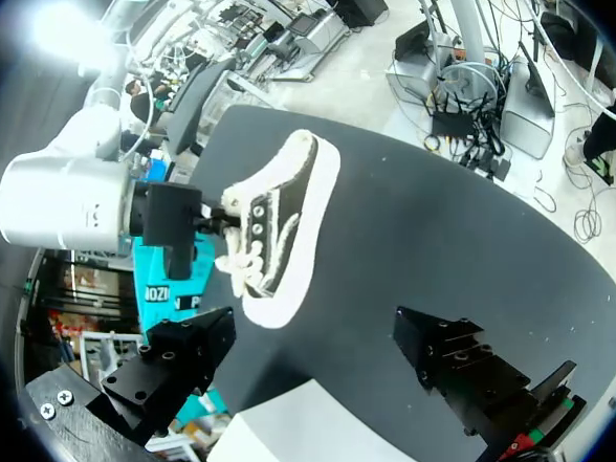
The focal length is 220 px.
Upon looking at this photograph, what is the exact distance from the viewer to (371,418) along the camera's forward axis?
0.212 metres

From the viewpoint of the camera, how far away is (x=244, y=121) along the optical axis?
1.851 ft

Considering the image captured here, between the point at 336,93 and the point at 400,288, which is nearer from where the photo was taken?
the point at 400,288

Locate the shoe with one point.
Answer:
(281, 223)

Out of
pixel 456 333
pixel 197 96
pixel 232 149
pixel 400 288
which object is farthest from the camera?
pixel 197 96

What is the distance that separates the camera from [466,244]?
0.652 ft

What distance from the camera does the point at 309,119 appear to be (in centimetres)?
39.1

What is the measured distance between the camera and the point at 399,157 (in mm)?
268

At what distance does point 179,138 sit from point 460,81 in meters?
1.543

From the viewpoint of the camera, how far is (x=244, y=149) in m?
0.518

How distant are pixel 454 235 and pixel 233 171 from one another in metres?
0.502

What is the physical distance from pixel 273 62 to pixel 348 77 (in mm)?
1216

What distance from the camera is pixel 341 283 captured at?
0.289 m

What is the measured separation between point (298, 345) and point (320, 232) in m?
0.180

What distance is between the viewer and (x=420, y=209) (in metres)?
0.240

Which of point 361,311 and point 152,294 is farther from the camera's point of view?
point 152,294

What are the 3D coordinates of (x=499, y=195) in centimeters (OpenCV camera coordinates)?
(21.8, -4.2, 18.0)

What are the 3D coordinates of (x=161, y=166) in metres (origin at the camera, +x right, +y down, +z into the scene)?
(-1.024, -0.458, 1.256)
